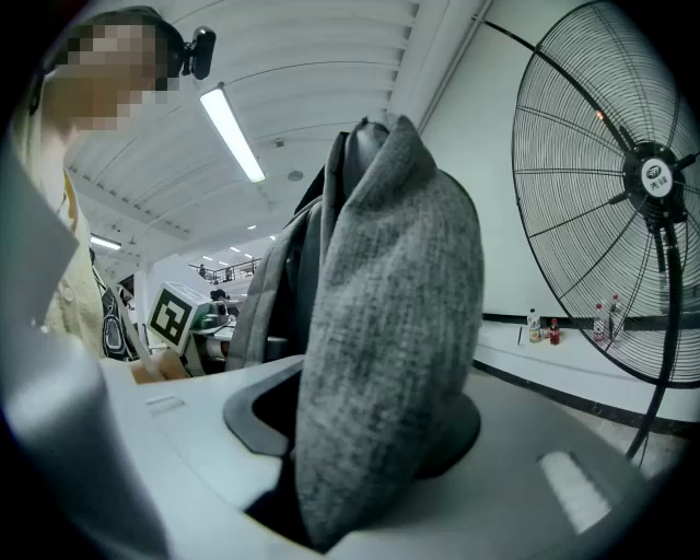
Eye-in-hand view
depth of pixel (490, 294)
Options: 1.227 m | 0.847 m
1.227 m
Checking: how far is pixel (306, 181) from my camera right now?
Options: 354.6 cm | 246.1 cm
246.1 cm
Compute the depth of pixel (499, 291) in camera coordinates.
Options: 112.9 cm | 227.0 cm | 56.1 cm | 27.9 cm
112.9 cm
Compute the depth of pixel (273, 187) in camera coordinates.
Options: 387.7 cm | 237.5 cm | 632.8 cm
237.5 cm
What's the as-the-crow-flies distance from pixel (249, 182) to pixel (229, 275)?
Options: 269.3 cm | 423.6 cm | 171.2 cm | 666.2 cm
269.3 cm
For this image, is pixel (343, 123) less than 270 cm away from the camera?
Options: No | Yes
Yes
